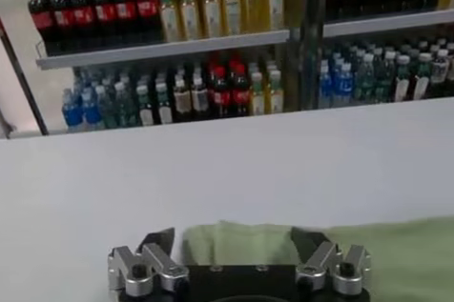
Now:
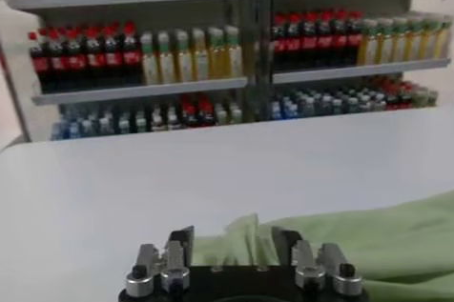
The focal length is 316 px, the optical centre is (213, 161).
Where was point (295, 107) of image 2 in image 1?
[348, 66]
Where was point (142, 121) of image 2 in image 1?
[162, 86]
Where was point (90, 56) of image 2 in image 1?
[97, 8]
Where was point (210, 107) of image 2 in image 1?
[242, 67]
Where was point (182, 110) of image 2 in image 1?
[210, 71]
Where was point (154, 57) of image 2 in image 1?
[174, 7]
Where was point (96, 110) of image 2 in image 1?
[113, 72]
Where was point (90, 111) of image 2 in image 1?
[105, 74]
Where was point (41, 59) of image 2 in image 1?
[42, 14]
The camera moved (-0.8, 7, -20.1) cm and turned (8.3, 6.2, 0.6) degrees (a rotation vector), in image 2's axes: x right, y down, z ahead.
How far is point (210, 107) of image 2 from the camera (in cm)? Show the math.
In image 1: (242, 67)
Lens distortion: small
Corrected for the turn = (242, 67) rotated by (-8.3, -6.2, -0.6) degrees = (207, 115)
Disparity in y = 115 − 107 = 8 px, too small to triangulate
Depth by eye ≈ 140.1 cm
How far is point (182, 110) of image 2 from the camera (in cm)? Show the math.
In image 1: (210, 71)
Lens distortion: small
Corrected for the turn = (210, 71) rotated by (-8.3, -6.2, -0.6) degrees = (175, 119)
Disparity in y = 119 − 110 = 9 px, too small to triangulate
Depth by eye ≈ 146.6 cm
